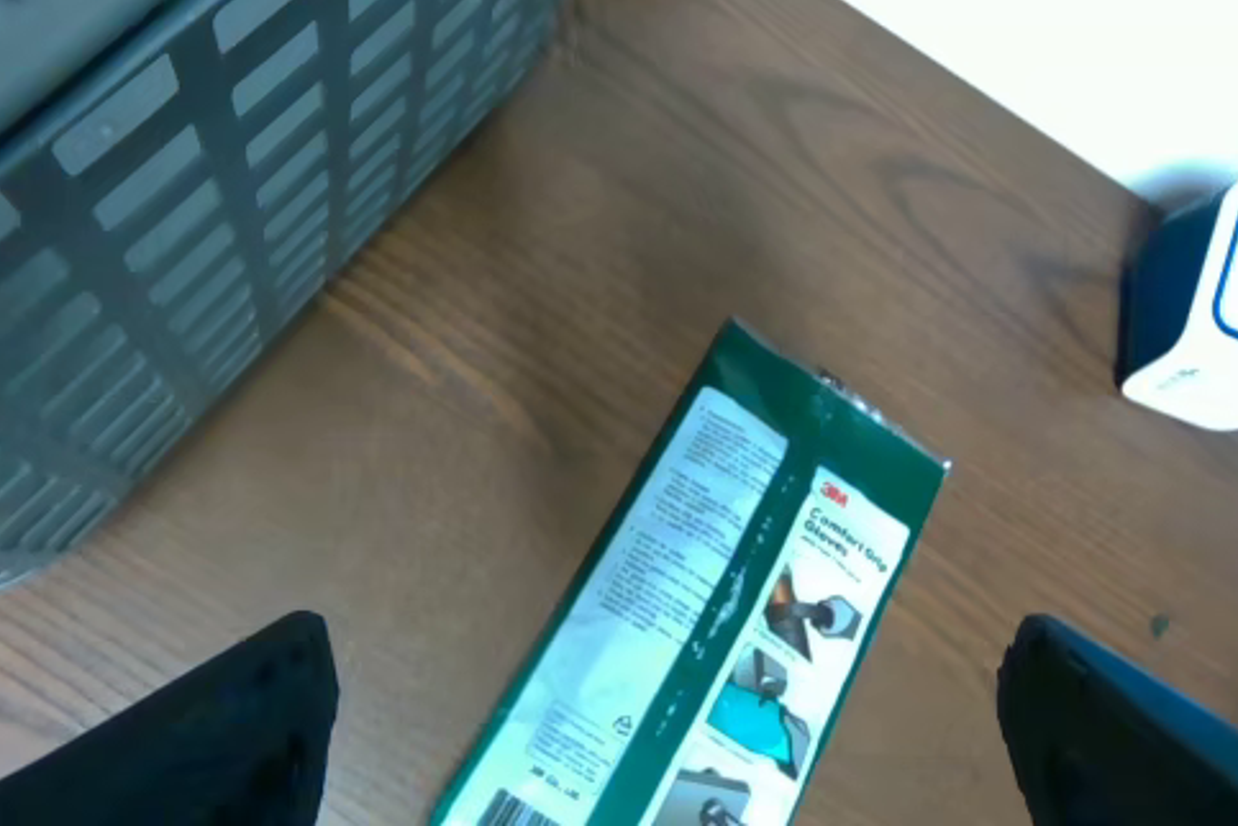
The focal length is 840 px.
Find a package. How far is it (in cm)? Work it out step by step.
Location: (670, 706)
Opposite edges: (581, 569), (834, 721)
Size in pixels = √((834 − 581)² + (721 − 569)²) = 295 px
Physical size ≈ 13.6 cm
Depth = focal length × physical size ÷ size in pixels = 840 × 13.6 ÷ 295 = 38.7 cm
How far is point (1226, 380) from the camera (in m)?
0.463
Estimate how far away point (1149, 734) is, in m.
0.066
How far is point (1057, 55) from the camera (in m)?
0.506
